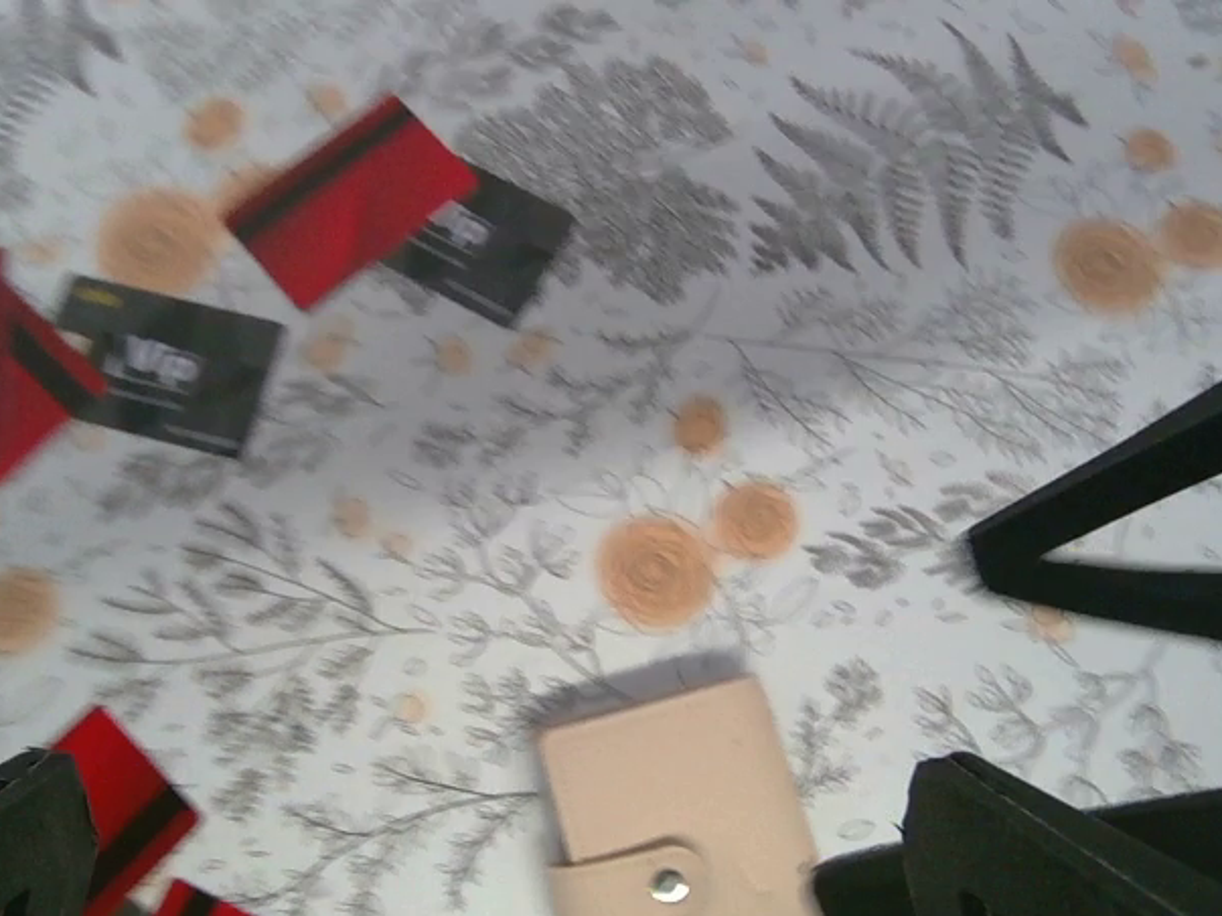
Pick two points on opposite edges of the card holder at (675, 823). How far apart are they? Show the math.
Real size: about 8.4 cm
Opposite edges: (549, 889), (805, 819)
Size in the image = sqrt((805 - 549)^2 + (889 - 819)^2) = 265 px
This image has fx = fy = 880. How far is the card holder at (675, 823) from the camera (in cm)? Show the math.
Distance = focal length * real size / size in the image = 880 * 8.4 / 265 = 27.9 cm
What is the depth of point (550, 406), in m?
0.317
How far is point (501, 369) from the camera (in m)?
0.320
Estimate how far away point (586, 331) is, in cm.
32.4
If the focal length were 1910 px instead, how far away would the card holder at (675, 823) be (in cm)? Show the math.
Distance = focal length * real size / size in the image = 1910 * 8.4 / 265 = 60.5 cm
